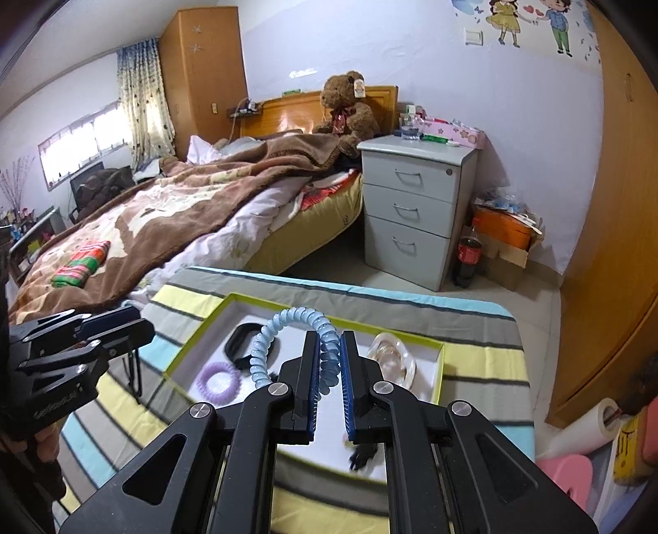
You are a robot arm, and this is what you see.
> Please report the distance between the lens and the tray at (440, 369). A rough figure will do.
0.22 metres.
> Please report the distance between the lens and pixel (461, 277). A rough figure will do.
0.98 metres.
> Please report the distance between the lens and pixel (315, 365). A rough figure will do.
0.09 metres.
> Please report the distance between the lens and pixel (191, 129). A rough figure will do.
1.64 metres.
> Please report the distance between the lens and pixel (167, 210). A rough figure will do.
0.87 metres.
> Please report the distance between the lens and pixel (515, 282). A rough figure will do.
0.92 metres.
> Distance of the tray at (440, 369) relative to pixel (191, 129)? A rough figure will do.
2.31 metres.
